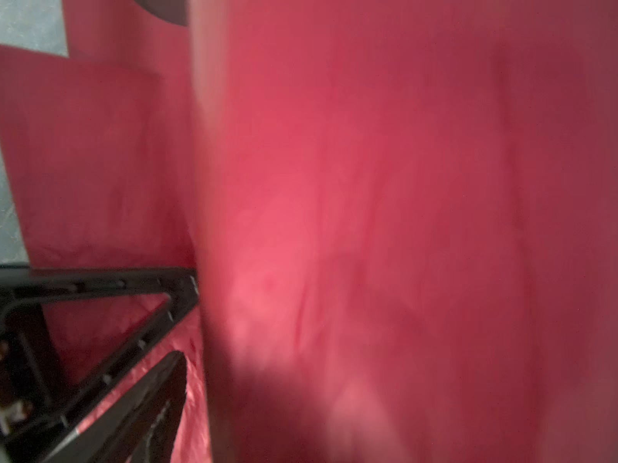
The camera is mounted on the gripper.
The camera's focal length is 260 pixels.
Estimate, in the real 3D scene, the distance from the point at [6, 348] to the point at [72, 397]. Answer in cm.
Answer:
2.7 cm.
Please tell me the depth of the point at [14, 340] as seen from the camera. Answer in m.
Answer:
0.087 m.
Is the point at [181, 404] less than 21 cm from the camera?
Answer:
Yes.
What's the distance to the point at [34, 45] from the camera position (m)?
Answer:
0.189 m.
